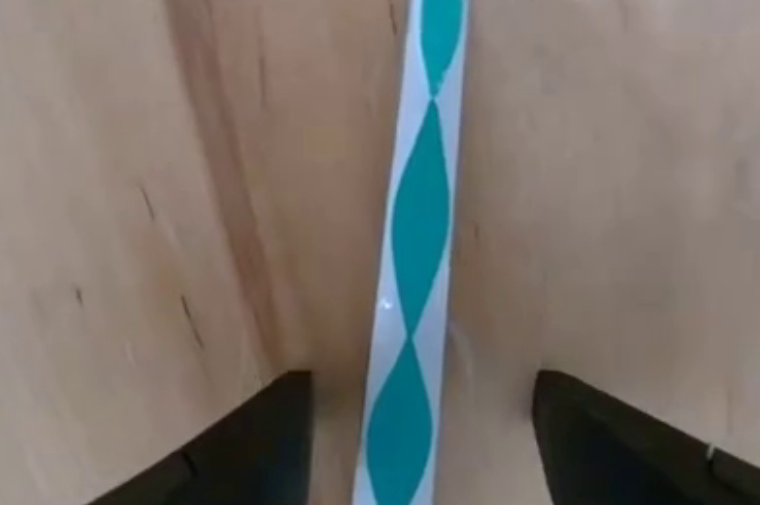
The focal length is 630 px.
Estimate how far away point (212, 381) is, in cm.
10.5
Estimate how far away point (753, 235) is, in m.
0.098
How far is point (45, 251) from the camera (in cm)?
10.0
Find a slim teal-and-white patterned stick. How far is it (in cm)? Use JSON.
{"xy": [393, 490], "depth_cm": 10.3}
